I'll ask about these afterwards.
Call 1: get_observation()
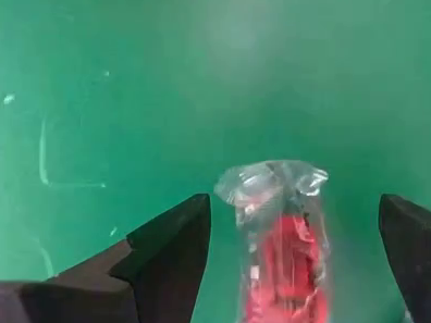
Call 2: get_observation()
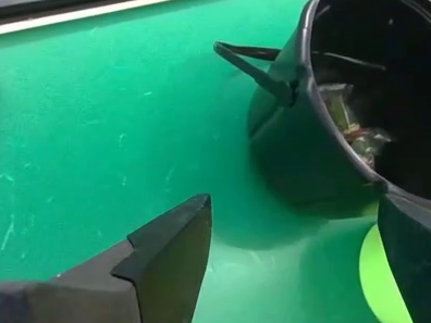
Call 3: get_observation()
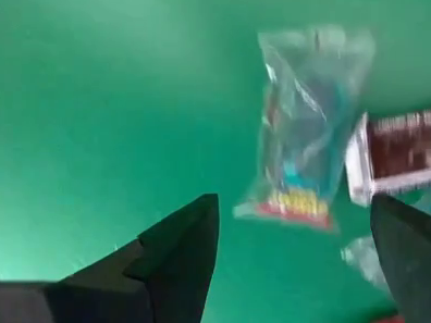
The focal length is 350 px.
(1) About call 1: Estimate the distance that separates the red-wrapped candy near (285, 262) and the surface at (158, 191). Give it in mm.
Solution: 49
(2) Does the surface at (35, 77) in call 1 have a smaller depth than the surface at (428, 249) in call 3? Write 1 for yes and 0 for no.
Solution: 0
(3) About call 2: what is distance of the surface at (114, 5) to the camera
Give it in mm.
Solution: 323
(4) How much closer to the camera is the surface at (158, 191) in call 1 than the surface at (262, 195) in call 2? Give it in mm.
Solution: 187
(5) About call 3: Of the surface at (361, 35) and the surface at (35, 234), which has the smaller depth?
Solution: surface at (361, 35)
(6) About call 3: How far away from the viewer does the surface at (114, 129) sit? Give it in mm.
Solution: 138
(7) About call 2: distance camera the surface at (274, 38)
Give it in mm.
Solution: 371
